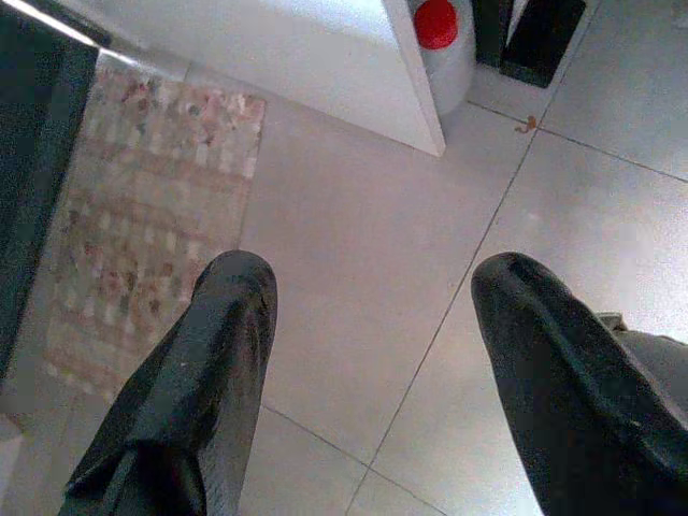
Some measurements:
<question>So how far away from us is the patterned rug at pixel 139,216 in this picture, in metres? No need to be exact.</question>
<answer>0.81 m</answer>
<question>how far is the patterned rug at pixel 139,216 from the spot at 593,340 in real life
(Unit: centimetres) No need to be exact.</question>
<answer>86 cm</answer>
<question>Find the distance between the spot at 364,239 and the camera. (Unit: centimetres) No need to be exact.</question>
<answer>67 cm</answer>
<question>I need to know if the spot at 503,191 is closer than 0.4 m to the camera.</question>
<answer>no</answer>
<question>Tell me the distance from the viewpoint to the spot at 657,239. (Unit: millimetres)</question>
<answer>550 mm</answer>
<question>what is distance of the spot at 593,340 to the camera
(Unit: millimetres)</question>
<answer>66 mm</answer>
